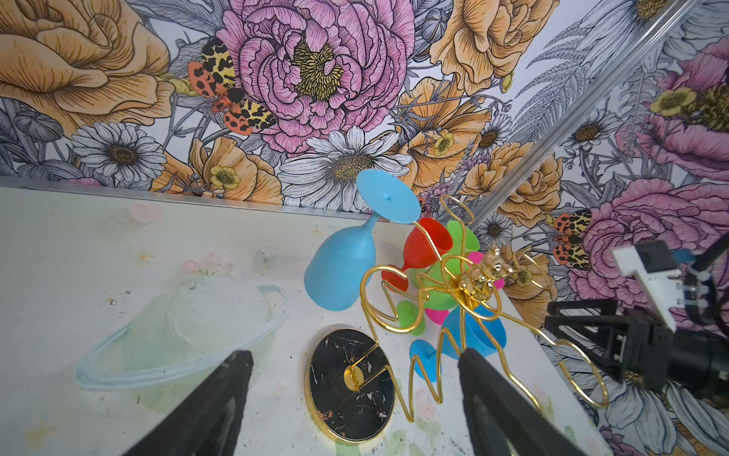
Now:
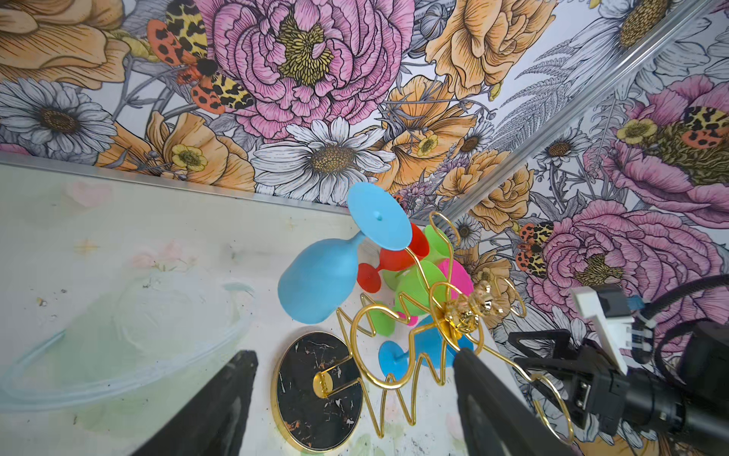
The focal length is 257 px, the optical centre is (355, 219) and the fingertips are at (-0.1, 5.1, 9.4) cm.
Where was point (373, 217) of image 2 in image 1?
[382, 198]
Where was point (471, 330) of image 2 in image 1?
[486, 296]
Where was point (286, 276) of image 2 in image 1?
[309, 268]
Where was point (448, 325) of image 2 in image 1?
[463, 294]
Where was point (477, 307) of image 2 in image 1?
[488, 272]
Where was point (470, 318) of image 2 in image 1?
[483, 284]
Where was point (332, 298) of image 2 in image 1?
[352, 280]
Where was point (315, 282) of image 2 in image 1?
[335, 267]
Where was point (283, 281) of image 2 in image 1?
[308, 273]
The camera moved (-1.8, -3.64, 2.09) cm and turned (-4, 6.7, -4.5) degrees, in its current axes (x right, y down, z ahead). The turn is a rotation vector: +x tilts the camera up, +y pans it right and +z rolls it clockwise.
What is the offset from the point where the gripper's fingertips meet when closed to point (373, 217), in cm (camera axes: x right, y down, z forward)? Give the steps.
Match in image 1: (382, 198)
Lens distortion: small
With the camera's turn undone = (382, 198) rotated by (4, -6.7, 4.5) degrees = (354, 181)
Shift in y = 181 - 217 = -36 px
Pixels from centre = 181 - 219 = -38 px
Depth = (focal length * move down - pixels from centre * move ahead) / shift = (257 * (-3.64) - (-38) * 2.09) / (-36) = (-935.48 - (-79.42)) / (-36) = -856.06 / (-36) = 23.8 cm
Right of the camera = (x - centre x) * depth / focal length = (373 - 355) * 23.8 / 257 = 1.7 cm
Down from the camera = (y - centre y) * depth / focal length = (217 - 219) * 23.8 / 257 = -0.2 cm
Offset = (right, down, depth) - fingertips = (1.7, -0.2, 23.8) - (-0.1, 5.1, 9.4) = (1.8, -5.3, 14.4) cm
Between the fingers? no
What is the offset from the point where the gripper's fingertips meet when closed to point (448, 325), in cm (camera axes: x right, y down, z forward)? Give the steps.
Match in image 1: (463, 294)
Lens distortion: small
With the camera's turn undone = (463, 294) rotated by (4, -6.7, 4.5) degrees = (422, 279)
Shift in y = 279 - 325 = -46 px
Pixels from centre = 279 - 219 = 60 px
Depth = (focal length * move down - pixels from centre * move ahead) / shift = (257 * (-3.64) - 60 * 2.09) / (-46) = (-935.48 - 125.4) / (-46) = -1060.88 / (-46) = 23.1 cm
Right of the camera ≈ 8.4 cm
Down from the camera ≈ 8.9 cm
Offset = (right, down, depth) - fingertips = (8.4, 8.9, 23.1) - (-0.1, 5.1, 9.4) = (8.5, 3.8, 13.7) cm
Between the fingers? no
